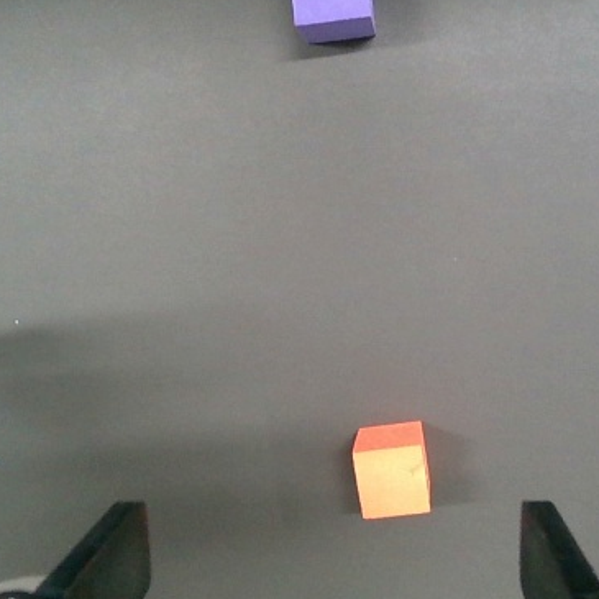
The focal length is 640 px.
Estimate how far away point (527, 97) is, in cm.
54.7
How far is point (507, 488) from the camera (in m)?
0.600
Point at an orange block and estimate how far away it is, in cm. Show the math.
Location: (389, 461)
Edges: (386, 426), (396, 516)
Apparent size = √((396 − 386)² + (516 − 426)²) = 91 px
Actual size ≈ 7.9 cm
Depth = focal length × actual size / apparent size = 640 × 7.9 / 91 = 55.6 cm
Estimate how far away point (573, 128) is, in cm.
54.7
